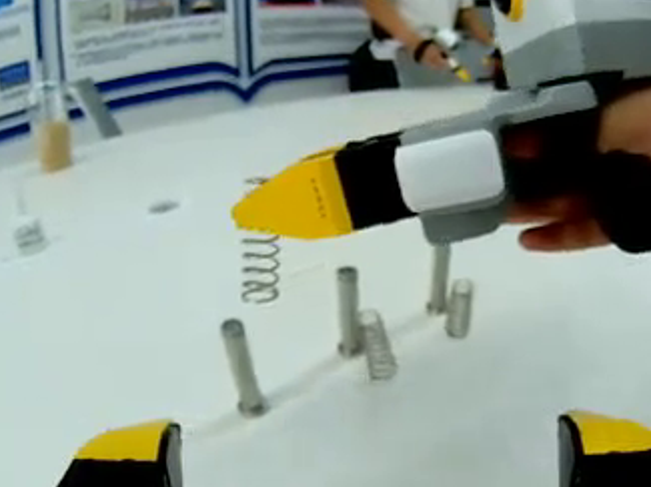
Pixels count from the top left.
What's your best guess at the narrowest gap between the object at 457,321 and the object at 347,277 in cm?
5.8 cm
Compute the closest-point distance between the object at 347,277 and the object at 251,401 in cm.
5.9 cm
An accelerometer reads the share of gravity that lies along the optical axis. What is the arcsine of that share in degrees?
28 deg
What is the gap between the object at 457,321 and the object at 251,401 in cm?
12.5 cm
